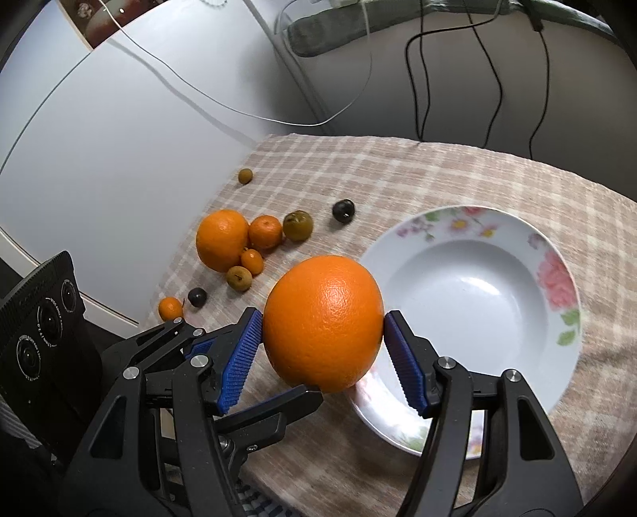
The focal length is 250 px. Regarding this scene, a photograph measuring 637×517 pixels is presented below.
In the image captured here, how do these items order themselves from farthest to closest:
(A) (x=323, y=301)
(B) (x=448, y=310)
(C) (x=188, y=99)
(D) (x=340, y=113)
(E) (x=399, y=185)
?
1. (D) (x=340, y=113)
2. (C) (x=188, y=99)
3. (E) (x=399, y=185)
4. (B) (x=448, y=310)
5. (A) (x=323, y=301)

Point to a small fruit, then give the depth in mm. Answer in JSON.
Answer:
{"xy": [246, 176], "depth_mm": 390}

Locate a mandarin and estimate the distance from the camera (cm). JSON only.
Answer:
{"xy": [266, 232], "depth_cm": 26.6}

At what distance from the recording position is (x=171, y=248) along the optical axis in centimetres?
39.7

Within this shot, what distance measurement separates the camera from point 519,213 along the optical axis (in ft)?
0.56

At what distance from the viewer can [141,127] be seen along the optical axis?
0.925ft

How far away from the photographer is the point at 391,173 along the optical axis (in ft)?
0.87

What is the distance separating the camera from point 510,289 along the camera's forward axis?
14.0cm

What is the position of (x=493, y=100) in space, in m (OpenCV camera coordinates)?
(0.268, -0.235, 0.255)

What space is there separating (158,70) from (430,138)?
1.680ft

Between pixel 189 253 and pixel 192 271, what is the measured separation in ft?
0.15

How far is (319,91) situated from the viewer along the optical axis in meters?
0.47

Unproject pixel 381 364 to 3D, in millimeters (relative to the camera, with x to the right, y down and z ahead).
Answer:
(41, 78, 152)

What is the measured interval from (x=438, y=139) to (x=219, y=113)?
1.365 ft

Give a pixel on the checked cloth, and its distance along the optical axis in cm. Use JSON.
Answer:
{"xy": [398, 175], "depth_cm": 26.0}

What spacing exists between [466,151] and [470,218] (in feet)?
0.42

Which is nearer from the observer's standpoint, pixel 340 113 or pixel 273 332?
pixel 273 332

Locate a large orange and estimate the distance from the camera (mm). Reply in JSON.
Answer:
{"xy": [323, 323], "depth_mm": 102}

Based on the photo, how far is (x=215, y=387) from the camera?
0.07 m

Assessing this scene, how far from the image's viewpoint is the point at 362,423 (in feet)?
0.47

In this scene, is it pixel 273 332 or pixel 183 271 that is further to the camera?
pixel 183 271

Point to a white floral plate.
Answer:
[557,278]
